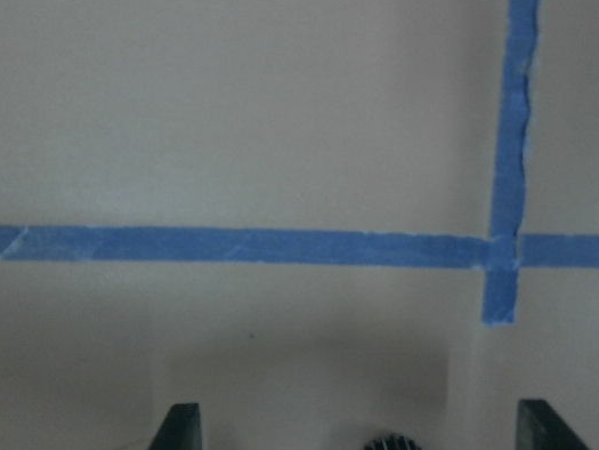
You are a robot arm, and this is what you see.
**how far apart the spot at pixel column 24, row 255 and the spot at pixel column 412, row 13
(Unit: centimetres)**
12.8

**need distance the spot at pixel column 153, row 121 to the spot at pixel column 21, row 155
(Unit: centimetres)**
3.8

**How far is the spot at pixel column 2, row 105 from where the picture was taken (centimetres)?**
14.7

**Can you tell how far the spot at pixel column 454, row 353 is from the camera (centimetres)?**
15.7

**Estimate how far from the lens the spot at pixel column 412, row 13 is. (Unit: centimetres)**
14.4

